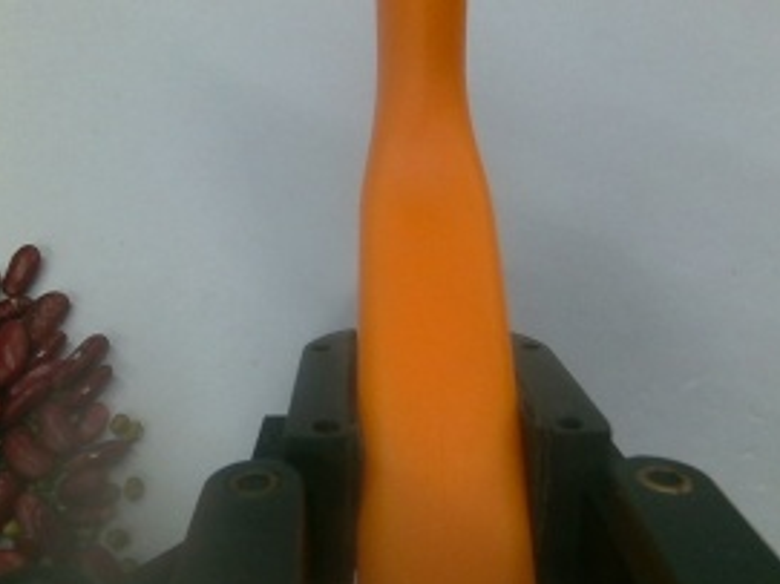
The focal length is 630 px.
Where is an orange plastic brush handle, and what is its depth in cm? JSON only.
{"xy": [444, 527], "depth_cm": 7.8}
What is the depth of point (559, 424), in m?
0.080
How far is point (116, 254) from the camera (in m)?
0.171
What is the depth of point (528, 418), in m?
0.083
